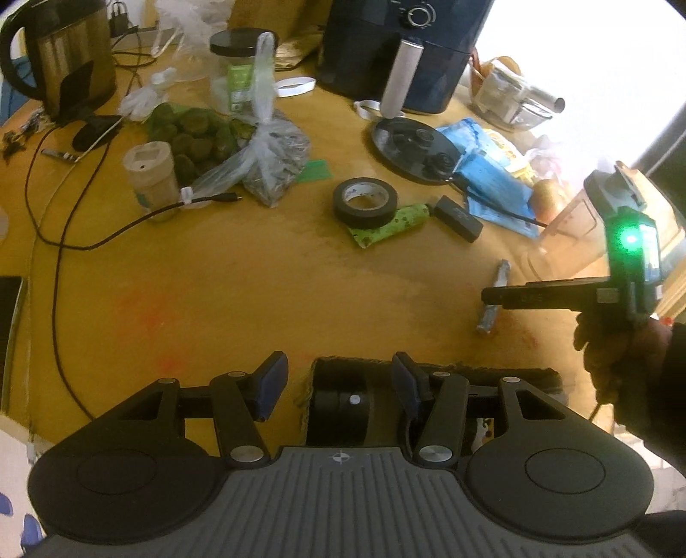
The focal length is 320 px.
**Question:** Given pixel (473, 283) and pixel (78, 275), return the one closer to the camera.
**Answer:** pixel (78, 275)

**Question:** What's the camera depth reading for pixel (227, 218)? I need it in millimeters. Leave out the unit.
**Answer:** 317

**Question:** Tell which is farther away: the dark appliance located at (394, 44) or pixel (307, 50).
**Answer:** pixel (307, 50)

